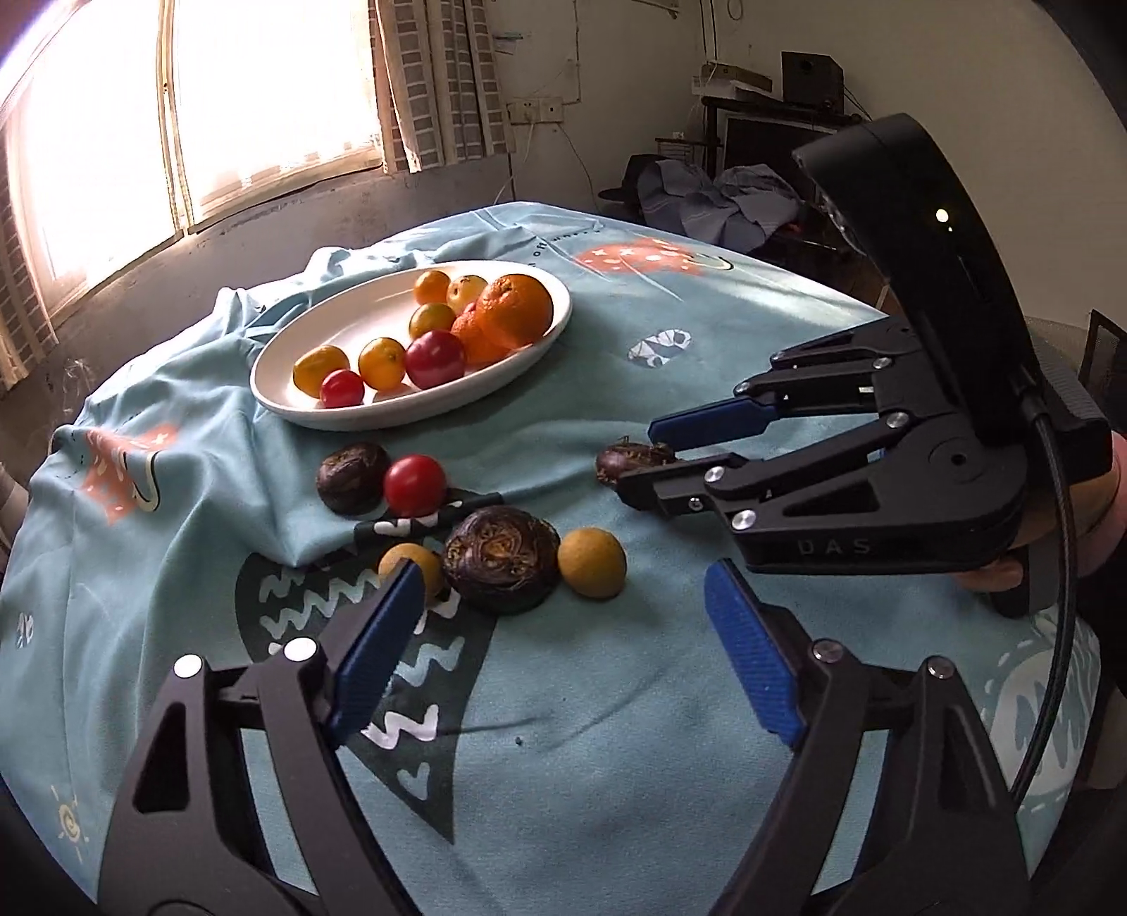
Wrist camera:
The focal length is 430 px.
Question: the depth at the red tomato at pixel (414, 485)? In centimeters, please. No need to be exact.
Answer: About 19 centimeters from the camera.

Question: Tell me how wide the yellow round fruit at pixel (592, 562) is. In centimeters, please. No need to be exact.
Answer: 3 centimeters, roughly.

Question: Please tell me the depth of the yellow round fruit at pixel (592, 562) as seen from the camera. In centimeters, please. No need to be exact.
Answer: That's 16 centimeters.

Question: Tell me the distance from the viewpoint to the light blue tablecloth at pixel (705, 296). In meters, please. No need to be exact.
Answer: I'd estimate 0.35 meters.

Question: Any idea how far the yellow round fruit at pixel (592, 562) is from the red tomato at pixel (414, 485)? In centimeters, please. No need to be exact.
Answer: Best guess: 9 centimeters.

